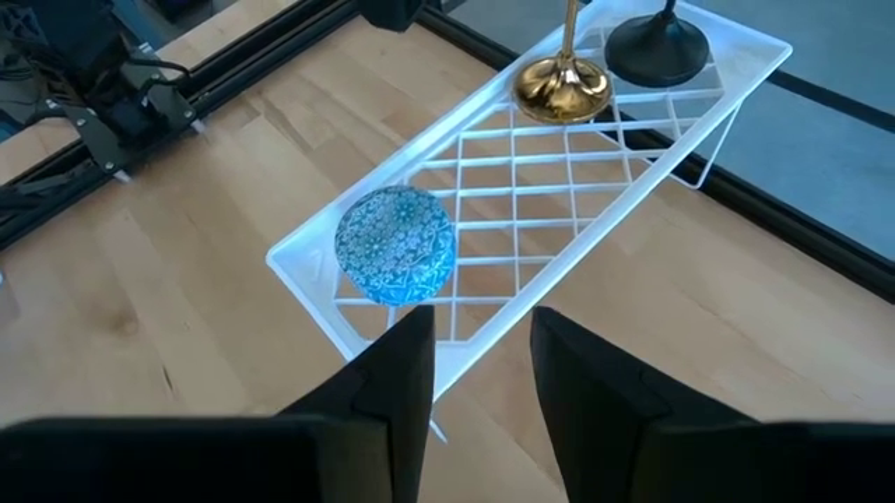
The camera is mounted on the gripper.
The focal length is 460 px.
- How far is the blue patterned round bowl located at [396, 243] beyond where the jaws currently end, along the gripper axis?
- Approximately 12.0 cm
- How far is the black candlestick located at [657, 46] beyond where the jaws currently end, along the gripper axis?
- Approximately 23.9 cm
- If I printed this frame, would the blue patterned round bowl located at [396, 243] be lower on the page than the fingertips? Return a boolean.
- False
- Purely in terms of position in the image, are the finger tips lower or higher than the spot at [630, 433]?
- Higher
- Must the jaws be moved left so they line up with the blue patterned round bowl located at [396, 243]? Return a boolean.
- True
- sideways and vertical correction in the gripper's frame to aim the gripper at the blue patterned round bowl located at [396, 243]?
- Left by 3.6 cm and down by 2.2 cm
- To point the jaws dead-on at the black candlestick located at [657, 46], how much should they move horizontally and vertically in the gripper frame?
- Right by 13.3 cm and up by 7.7 cm
